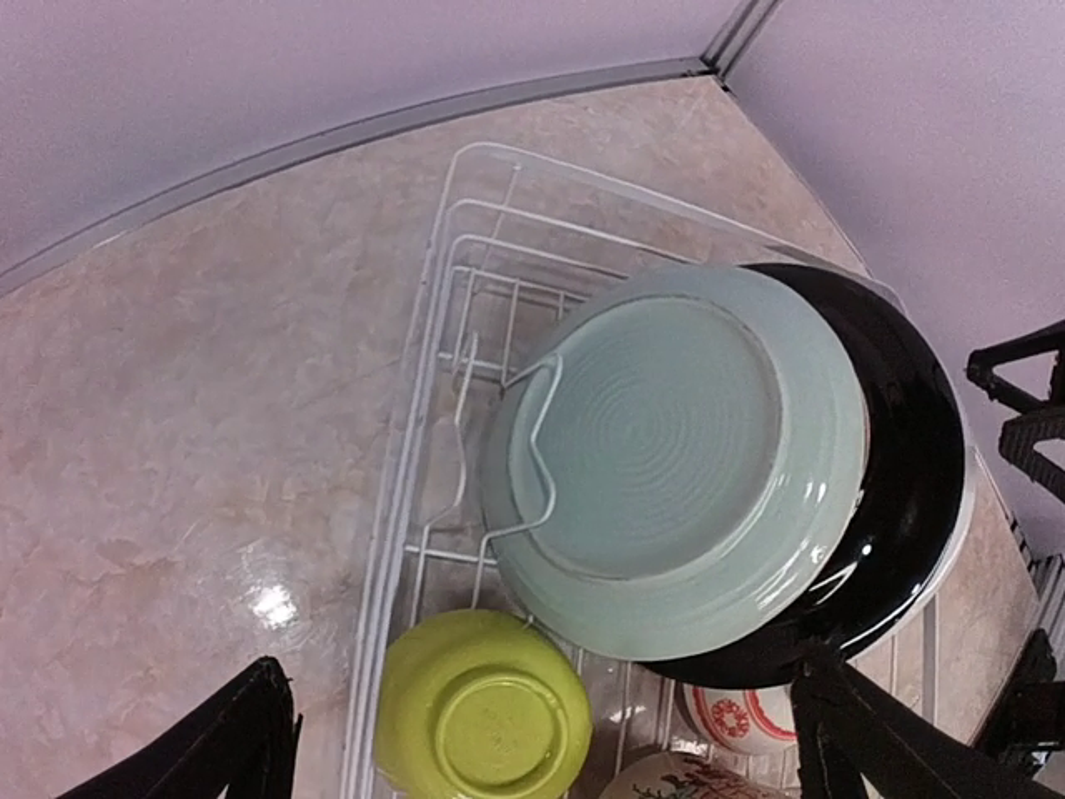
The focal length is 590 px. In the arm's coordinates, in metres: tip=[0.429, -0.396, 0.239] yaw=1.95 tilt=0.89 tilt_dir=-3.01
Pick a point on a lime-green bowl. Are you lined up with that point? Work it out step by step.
Lime-green bowl: pixel (483, 714)
Where the gripper would land if lowered straight down: (434, 660)
Offset right in the picture ≈ 0.020 m
Offset up in the picture ≈ -0.024 m
Picture right, in the arm's axes = (cos(yaw), sin(yaw)) = (cos(1.95), sin(1.95)) = (-0.370, 0.929)
Picture up, in the arm's axes = (-sin(yaw), cos(yaw)) = (-0.929, -0.370)
Move = offset right * picture right + offset up * picture up = 0.020 * (-0.370, 0.929) + (-0.024) * (-0.929, -0.370) = (0.015, 0.027) m
Target = tip + move = (0.429, -0.396) + (0.015, 0.027) = (0.444, -0.369) m
Distance to move = sqrt(0.015^2 + 0.027^2) = 0.031 m
Lined up (within 0.02 m)? 0.031 >= 0.02, so no
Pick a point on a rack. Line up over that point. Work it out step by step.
Rack: pixel (534, 232)
Where the gripper would land if lowered straight down: (434, 660)
Offset right in the picture ≈ 0.068 m
Offset up in the picture ≈ 0.283 m
Picture right, in the arm's axes = (cos(yaw), sin(yaw)) = (cos(1.95), sin(1.95)) = (-0.370, 0.929)
Picture up, in the arm's axes = (-sin(yaw), cos(yaw)) = (-0.929, -0.370)
Move = offset right * picture right + offset up * picture up = 0.068 * (-0.370, 0.929) + 0.283 * (-0.929, -0.370) = (-0.288, -0.042) m
Target = tip + move = (0.429, -0.396) + (-0.288, -0.042) = (0.141, -0.438) m
Distance to move = sqrt((-0.288)^2 + (-0.042)^2) = 0.291 m
Already lined up (within 0.02 m)? 0.291 >= 0.02, so no
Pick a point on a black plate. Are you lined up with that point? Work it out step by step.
Black plate: pixel (882, 565)
Where the gripper would land if lowered straight down: (434, 660)
Offset right in the picture ≈ 0.167 m
Offset up in the picture ≈ 0.026 m
Picture right, in the arm's axes = (cos(yaw), sin(yaw)) = (cos(1.95), sin(1.95)) = (-0.370, 0.929)
Picture up, in the arm's axes = (-sin(yaw), cos(yaw)) = (-0.929, -0.370)
Move = offset right * picture right + offset up * picture up = 0.167 * (-0.370, 0.929) + 0.026 * (-0.929, -0.370) = (-0.086, 0.146) m
Target = tip + move = (0.429, -0.396) + (-0.086, 0.146) = (0.343, -0.250) m
Distance to move = sqrt((-0.086)^2 + 0.146^2) = 0.169 m
Lined up (within 0.02 m)? 0.169 >= 0.02, so no
